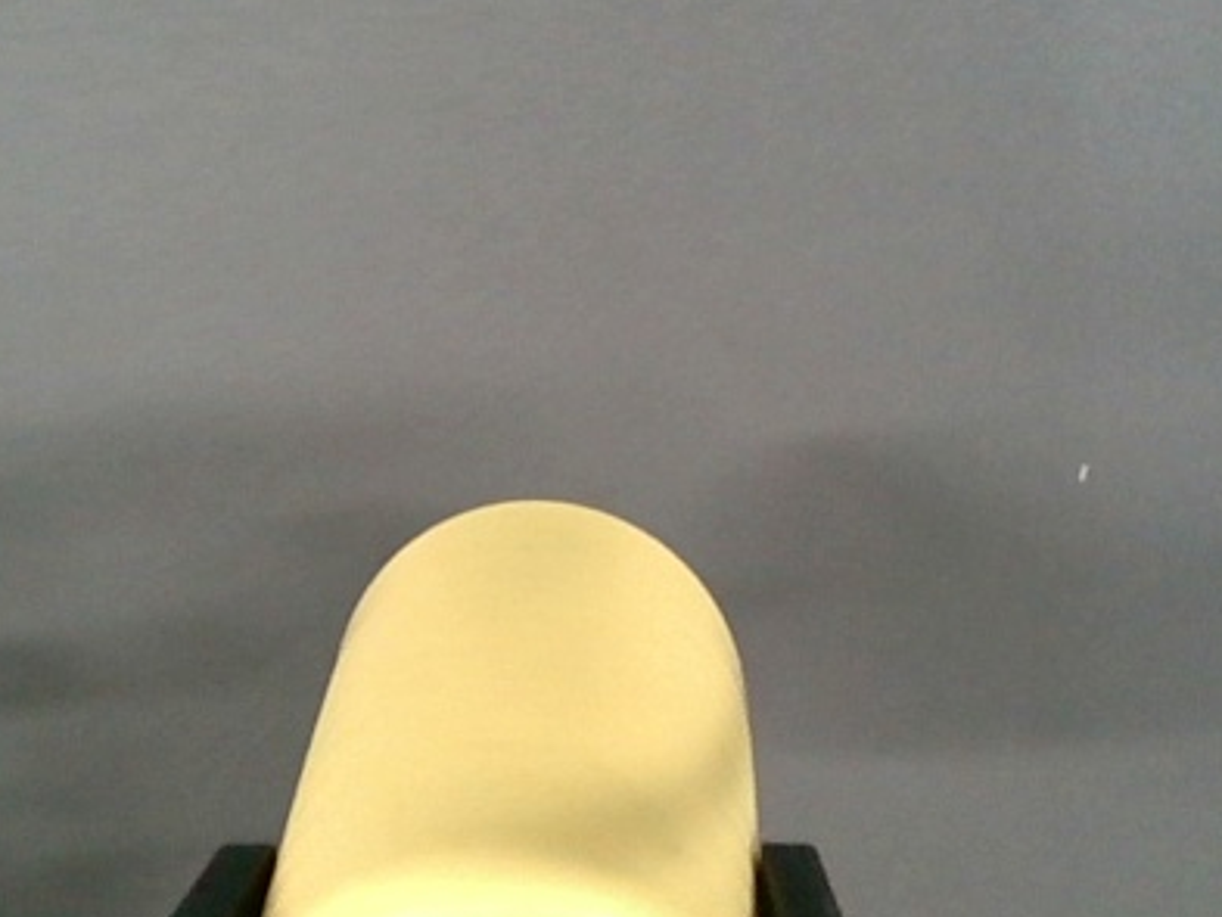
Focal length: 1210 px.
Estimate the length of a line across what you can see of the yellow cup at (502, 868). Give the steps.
Real size ≈ 5.2 cm
Edges: (278, 868), (754, 868)
Apparent size = 754 - 278 = 476 px
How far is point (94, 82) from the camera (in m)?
0.270
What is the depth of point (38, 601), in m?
0.311
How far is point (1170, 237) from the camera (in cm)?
26.8
